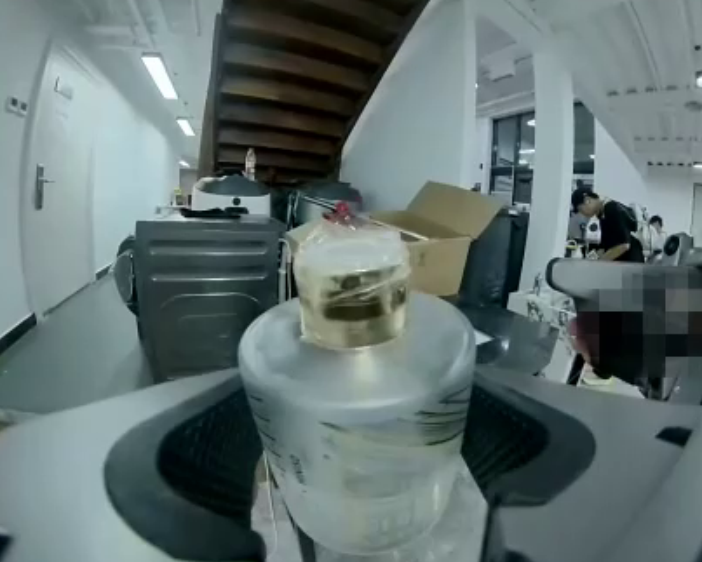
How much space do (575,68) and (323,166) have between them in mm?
2843

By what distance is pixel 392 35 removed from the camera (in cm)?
139.9

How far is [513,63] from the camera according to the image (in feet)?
12.970

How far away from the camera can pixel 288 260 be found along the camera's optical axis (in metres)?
1.015

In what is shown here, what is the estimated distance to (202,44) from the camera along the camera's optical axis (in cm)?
187.1

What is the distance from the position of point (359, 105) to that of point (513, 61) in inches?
199.22

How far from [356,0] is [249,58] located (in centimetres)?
85.4

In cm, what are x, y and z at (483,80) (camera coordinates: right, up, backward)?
(339.5, 505.3, -504.1)

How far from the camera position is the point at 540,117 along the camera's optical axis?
4.929 ft

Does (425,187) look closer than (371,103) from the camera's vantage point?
Yes

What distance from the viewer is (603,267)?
132 mm

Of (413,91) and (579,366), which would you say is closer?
(579,366)

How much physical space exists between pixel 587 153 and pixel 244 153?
25.892 ft

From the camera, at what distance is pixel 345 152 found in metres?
2.654

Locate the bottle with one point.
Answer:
(356, 421)

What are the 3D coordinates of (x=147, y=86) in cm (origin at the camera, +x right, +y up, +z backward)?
(-291.7, 256.5, -253.4)

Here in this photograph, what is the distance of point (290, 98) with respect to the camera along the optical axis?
71.74 inches

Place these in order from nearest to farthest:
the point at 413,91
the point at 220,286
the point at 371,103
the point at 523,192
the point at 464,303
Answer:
the point at 220,286, the point at 464,303, the point at 413,91, the point at 371,103, the point at 523,192
